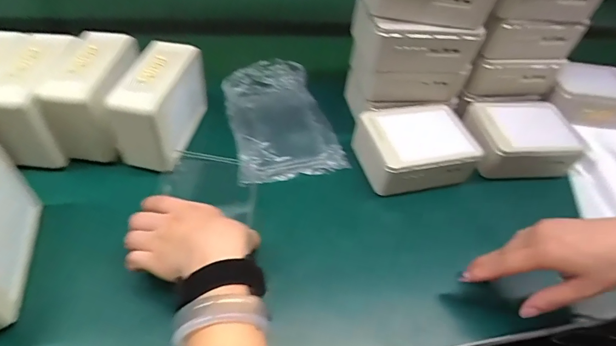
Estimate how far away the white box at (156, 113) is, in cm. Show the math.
Endpoints: (157, 41), (158, 171)
Real span: about 16.3 cm
Apparent span = sqrt((158 - 157)^2 + (171 - 41)^2) = 130 px
Focal length: about 380 px
Depth = focal length * real span / apparent span = 380 * 16.3 / 130 = 47.6 cm
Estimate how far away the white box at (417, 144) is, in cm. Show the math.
Endpoints: (352, 149), (482, 149)
Real span: about 17.3 cm
Apparent span = 482 - 352 = 130 px
Depth = focal length * real span / apparent span = 380 * 17.3 / 130 = 50.6 cm
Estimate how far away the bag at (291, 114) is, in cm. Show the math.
Endpoints: (272, 59), (295, 177)
Real span: about 17.2 cm
Apparent span = sqrt((295 - 272)^2 + (177 - 59)^2) = 120 px
Depth = focal length * real span / apparent span = 380 * 17.2 / 120 = 54.5 cm
